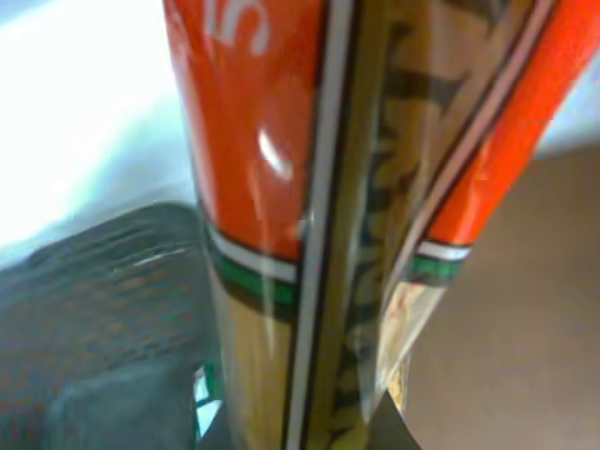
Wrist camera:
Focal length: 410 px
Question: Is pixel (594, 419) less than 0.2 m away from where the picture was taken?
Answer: no

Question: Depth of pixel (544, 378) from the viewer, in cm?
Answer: 42.5

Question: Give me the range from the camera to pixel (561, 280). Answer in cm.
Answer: 45.9

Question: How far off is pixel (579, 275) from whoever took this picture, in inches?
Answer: 17.9

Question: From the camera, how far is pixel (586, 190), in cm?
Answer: 49.3

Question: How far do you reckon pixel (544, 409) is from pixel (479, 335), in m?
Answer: 0.094

